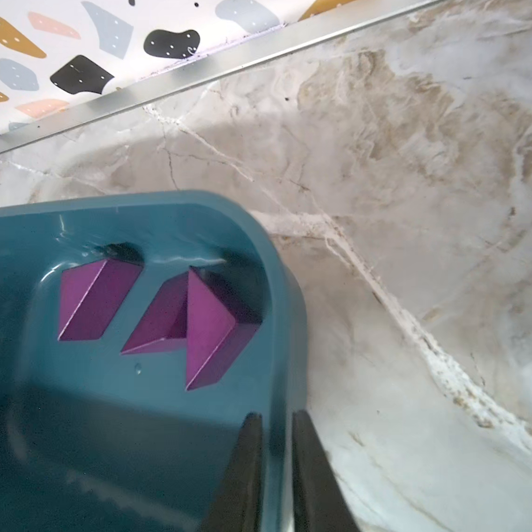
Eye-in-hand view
| the purple brick @ [95, 285] forward distance from tips along the approach axis | 10 centimeters. |
| hand lateral shift for the purple brick @ [95, 285] | Left: 12 centimeters. |
